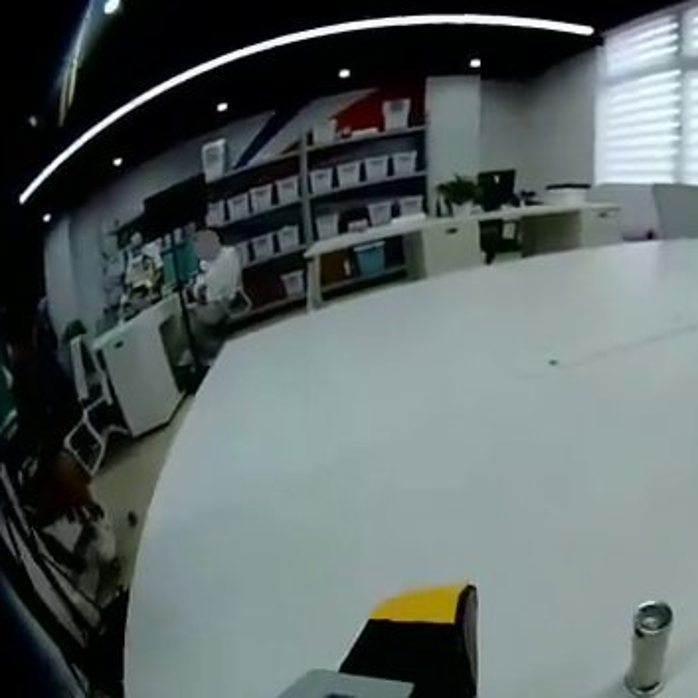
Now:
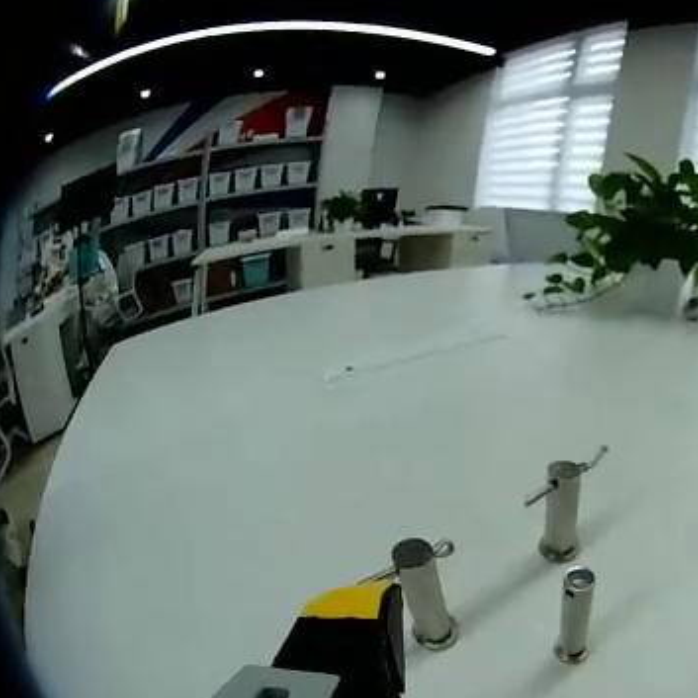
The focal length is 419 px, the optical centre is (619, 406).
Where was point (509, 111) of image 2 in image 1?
[618, 88]
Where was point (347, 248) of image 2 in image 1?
[471, 230]
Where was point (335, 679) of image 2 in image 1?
on the gripper
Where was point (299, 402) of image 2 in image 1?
[501, 407]
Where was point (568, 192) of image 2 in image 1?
[696, 166]
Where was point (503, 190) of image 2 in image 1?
[625, 166]
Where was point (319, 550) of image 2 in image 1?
[611, 621]
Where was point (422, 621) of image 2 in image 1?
out of view
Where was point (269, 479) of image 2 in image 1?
[497, 518]
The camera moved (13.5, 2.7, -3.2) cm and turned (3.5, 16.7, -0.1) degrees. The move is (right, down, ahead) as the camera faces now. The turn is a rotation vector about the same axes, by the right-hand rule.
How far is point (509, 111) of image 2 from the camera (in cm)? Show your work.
Same point in image 1: (618, 88)
Lens distortion: too large to triangulate
Depth by eye ≈ 319.0 cm
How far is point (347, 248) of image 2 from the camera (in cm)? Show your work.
Same point in image 1: (471, 230)
Lens distortion: too large to triangulate
Depth by eye ≈ 213.6 cm
